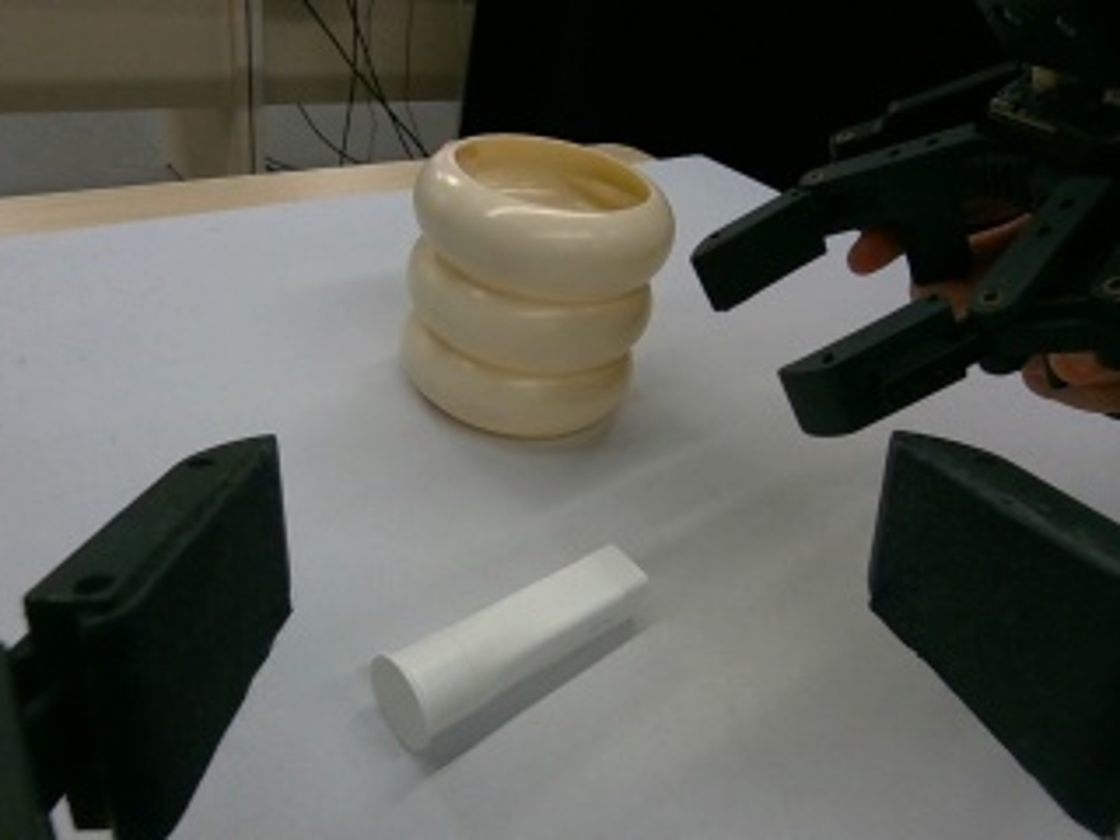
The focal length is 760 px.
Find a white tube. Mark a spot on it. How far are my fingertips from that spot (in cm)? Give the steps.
Where the fingertips would meet: pixel (586, 470), depth ≈ 11.4 cm
White tube: pixel (435, 680), depth ≈ 19.7 cm
Forward = object depth − fingertip depth = 19.7 − 11.4 = 8.3 cm
Right of the fingertips ≈ -3.2 cm
Down from the fingertips ≈ 6.0 cm
Straight-line distance = √(forward² + right² + down²) = √(8.3² + (-3.2)² + 6.0²) = 10.7 cm
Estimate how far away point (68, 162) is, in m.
1.96
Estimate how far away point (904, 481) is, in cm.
9.3
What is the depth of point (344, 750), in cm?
20.3
